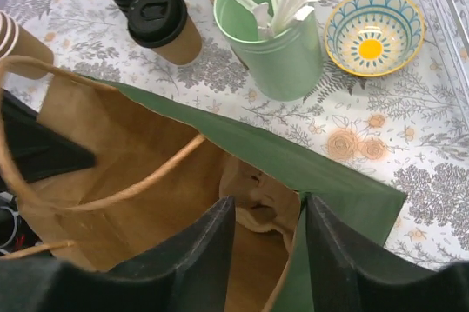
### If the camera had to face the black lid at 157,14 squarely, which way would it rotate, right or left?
left

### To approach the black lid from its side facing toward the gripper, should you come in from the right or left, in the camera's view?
right

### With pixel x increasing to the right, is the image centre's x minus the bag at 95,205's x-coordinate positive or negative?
positive

